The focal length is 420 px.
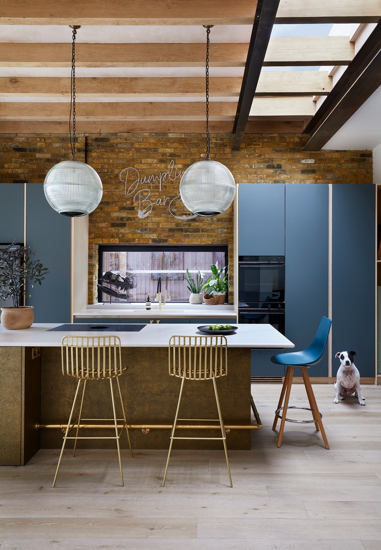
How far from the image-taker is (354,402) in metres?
4.27

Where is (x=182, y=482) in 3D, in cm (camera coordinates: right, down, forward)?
(-5, 132, 265)

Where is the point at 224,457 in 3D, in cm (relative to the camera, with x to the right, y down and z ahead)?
(24, 132, 301)

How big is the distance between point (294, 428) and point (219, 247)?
8.82 feet

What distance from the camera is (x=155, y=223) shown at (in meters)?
5.48

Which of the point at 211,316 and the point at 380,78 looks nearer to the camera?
the point at 380,78

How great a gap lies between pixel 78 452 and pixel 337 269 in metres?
3.44

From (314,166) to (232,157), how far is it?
3.48 feet

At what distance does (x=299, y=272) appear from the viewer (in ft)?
16.2

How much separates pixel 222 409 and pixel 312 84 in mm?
3155

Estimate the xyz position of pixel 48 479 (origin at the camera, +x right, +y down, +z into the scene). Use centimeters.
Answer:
(-91, 132, 268)

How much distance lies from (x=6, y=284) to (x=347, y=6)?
3203 mm

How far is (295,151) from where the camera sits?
5387 millimetres

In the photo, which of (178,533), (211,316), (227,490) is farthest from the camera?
(211,316)

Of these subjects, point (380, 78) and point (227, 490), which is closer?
point (227, 490)

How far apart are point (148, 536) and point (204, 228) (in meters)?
3.91

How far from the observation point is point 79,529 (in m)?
2.14

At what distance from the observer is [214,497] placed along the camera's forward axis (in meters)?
2.46

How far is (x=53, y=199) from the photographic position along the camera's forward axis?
2859 millimetres

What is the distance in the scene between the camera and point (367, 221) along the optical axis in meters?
4.93

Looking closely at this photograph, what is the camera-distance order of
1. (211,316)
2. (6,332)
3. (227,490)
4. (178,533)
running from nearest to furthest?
(178,533), (227,490), (6,332), (211,316)

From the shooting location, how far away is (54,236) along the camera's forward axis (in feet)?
16.1
